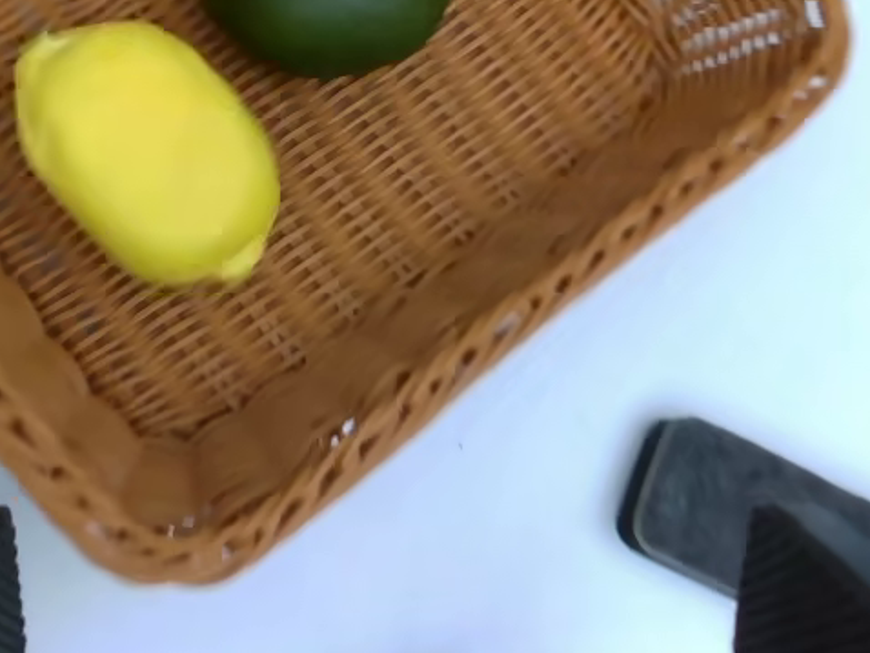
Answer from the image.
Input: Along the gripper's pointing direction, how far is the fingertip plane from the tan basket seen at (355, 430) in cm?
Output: 15.5 cm
